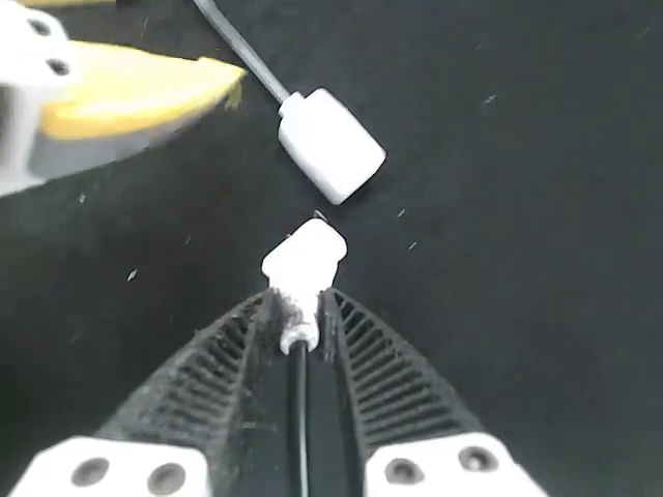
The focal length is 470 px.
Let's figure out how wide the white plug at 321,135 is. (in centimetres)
4
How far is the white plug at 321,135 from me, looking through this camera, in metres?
0.23
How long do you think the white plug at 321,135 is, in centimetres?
6
